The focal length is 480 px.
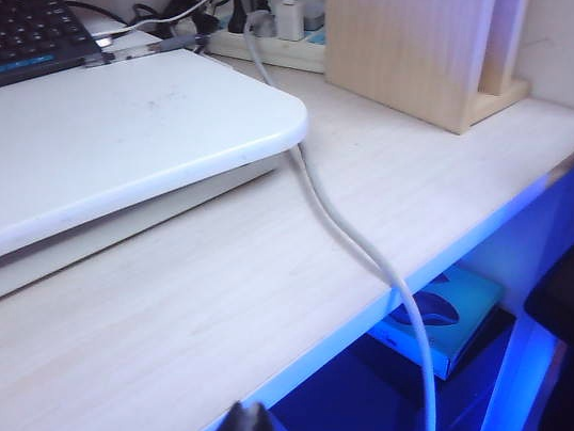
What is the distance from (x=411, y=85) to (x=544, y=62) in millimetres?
143

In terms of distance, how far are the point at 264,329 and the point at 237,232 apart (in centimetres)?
9.6

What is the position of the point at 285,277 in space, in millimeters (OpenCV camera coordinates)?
(-1, 43, 331)

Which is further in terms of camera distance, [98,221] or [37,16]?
[37,16]

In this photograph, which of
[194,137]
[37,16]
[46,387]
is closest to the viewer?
[46,387]

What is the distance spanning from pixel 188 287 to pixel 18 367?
10.6 centimetres

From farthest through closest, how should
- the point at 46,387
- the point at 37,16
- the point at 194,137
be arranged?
the point at 37,16
the point at 194,137
the point at 46,387

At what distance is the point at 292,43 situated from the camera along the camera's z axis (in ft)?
2.058

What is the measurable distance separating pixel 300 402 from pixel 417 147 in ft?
1.859

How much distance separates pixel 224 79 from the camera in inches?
18.11

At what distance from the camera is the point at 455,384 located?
622 millimetres

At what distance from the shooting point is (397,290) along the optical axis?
320 millimetres

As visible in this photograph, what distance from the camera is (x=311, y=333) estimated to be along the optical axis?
29.3 cm

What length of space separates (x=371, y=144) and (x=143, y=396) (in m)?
0.308

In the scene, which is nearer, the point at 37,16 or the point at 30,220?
the point at 30,220

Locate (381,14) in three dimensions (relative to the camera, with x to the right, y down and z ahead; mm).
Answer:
(97, -206, 497)

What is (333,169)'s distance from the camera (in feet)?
1.428

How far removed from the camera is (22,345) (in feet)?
0.968

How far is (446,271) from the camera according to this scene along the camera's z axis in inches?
27.58

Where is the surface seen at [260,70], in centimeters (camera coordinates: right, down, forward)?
(-3.3, -18.5, 62.3)

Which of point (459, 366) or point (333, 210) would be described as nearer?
point (333, 210)

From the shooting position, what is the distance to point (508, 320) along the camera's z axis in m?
0.682

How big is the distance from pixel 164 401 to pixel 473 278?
0.539 meters
